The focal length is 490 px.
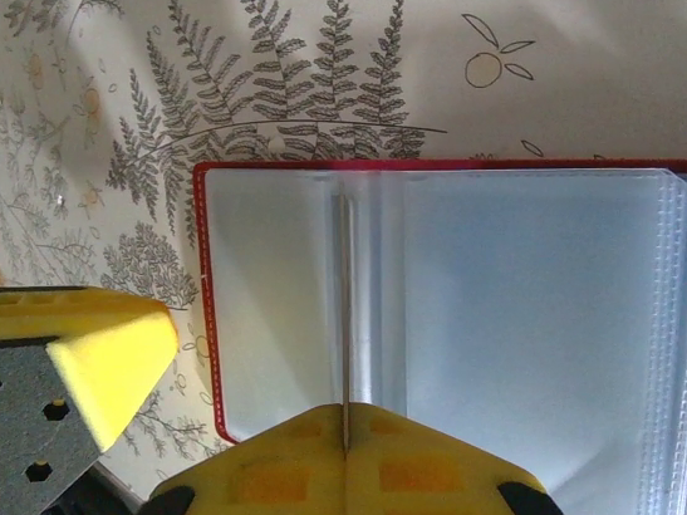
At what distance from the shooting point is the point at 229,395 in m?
0.18

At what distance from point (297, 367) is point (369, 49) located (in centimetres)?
9.5

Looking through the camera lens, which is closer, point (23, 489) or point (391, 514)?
point (391, 514)

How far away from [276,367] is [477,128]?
95 mm

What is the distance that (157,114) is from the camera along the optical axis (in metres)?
0.19

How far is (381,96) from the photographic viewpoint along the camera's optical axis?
0.420ft

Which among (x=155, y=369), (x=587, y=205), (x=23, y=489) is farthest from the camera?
(x=155, y=369)

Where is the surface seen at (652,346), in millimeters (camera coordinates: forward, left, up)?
(92, -58, -17)

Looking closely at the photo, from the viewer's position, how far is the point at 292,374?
155 mm

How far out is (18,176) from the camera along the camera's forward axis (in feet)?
0.91

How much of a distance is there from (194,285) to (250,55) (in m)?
0.09

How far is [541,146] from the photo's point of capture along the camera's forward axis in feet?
0.35

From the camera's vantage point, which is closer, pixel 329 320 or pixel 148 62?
pixel 329 320

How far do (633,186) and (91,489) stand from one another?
0.993ft

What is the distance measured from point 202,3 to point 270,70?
0.04 meters

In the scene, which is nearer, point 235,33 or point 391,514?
point 391,514

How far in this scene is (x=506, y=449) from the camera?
11.3 cm

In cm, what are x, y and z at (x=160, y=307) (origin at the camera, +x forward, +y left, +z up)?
(16.5, 6.2, -1.7)

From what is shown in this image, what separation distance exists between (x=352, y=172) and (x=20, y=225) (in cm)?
25.1

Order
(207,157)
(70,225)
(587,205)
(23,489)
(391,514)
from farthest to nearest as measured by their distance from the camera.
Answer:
(70,225), (207,157), (23,489), (587,205), (391,514)

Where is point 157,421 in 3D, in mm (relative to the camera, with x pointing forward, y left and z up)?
(227, 86, -76)

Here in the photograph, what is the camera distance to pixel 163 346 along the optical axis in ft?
0.51

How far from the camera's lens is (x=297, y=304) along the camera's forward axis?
148 mm
